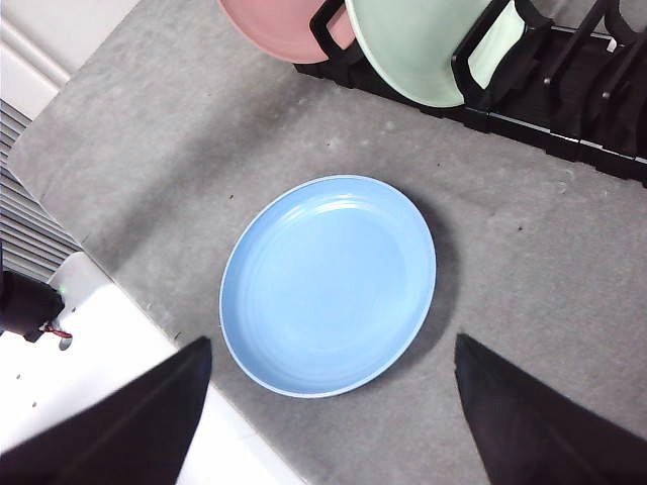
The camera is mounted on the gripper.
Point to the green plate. (425, 46)
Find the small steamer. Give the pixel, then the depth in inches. Small steamer not found.
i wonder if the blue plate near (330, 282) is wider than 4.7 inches Yes.
